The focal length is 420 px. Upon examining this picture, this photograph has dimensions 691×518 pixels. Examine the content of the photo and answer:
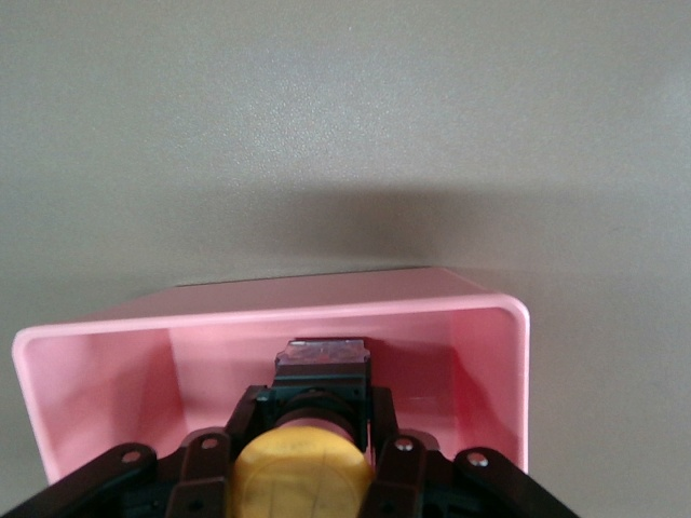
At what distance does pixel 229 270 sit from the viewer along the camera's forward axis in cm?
18.4

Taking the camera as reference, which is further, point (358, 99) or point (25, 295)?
point (25, 295)

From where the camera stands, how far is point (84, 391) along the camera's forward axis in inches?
5.38

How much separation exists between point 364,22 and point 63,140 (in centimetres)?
13.6

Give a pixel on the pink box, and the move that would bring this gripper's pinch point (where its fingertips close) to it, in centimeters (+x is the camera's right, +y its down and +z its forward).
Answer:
[492, 356], offset (5.9, -2.8, -2.5)

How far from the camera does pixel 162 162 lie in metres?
0.177

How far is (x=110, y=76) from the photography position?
171 mm

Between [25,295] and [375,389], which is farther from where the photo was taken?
[25,295]

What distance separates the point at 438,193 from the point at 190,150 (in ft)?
0.346

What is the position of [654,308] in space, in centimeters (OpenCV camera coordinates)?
(13.2, 2.0, 17.8)

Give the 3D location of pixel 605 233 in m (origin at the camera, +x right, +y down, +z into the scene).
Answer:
(0.107, -0.011, 0.173)

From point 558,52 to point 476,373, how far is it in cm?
12.8

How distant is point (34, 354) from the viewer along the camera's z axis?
0.119 meters

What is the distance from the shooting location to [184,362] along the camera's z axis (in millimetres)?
191

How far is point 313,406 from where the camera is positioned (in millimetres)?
136

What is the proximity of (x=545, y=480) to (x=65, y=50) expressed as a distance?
285 mm

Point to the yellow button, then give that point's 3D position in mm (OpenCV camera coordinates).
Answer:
[299, 472], at (-13, 55, 107)

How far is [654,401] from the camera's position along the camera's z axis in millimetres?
186

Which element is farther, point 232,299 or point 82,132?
point 82,132
